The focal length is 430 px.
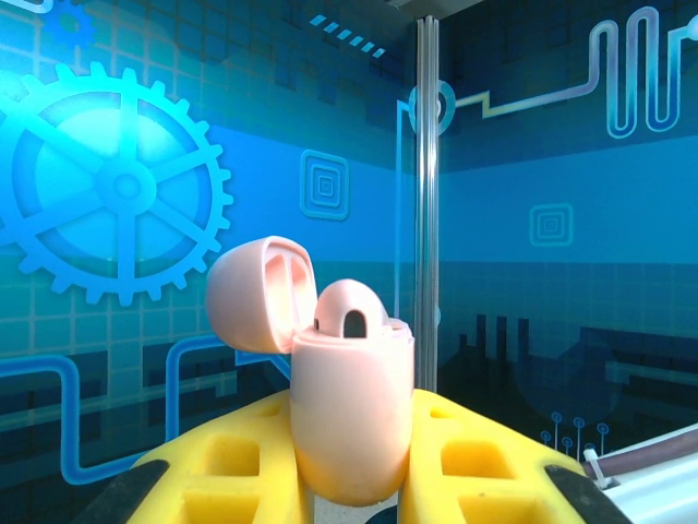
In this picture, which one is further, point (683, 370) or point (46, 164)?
point (683, 370)

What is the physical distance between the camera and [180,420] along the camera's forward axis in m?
0.564

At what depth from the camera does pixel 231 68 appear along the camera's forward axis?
620mm

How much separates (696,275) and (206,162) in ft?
2.385

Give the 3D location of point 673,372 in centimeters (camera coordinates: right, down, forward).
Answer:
(49.1, 16.8, 63.5)

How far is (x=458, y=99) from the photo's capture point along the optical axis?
888 mm

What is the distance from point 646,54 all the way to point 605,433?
24.09 inches

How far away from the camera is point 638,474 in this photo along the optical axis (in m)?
0.181

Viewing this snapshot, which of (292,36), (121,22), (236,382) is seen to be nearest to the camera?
(121,22)

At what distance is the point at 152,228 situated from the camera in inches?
21.30

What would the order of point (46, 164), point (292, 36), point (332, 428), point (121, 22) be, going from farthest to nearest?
point (292, 36), point (121, 22), point (46, 164), point (332, 428)

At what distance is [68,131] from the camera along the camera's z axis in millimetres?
474

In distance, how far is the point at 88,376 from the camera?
19.20 inches

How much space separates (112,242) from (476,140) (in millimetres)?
685

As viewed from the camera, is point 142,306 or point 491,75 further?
point 491,75

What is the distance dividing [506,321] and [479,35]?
1.887 ft

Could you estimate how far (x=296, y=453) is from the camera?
0.066 meters

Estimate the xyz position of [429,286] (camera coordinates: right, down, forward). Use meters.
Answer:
(0.173, 0.054, 0.916)

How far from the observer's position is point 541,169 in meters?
0.771

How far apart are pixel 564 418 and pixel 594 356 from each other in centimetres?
12.7

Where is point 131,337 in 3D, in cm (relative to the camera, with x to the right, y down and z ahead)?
(-26.9, 9.5, 52.2)

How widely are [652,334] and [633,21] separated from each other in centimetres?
49.5

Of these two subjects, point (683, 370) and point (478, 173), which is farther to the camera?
point (478, 173)
